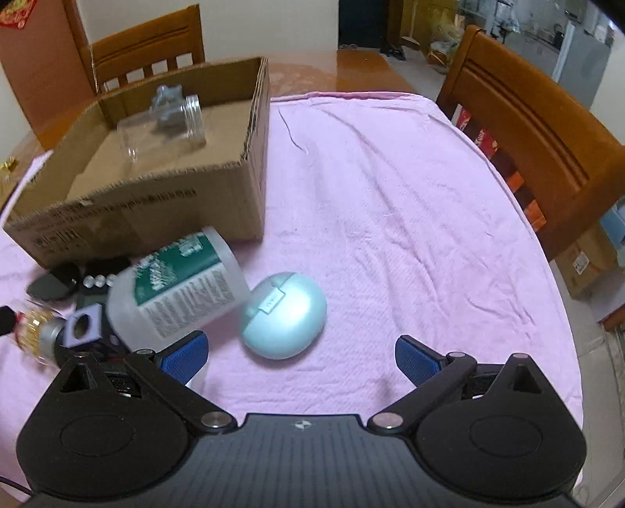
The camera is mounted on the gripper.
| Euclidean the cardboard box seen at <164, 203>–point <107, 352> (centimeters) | 11 |
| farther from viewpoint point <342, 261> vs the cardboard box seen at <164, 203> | point <342, 261> |
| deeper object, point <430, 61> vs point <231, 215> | point <430, 61> |
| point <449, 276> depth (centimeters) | 20 |
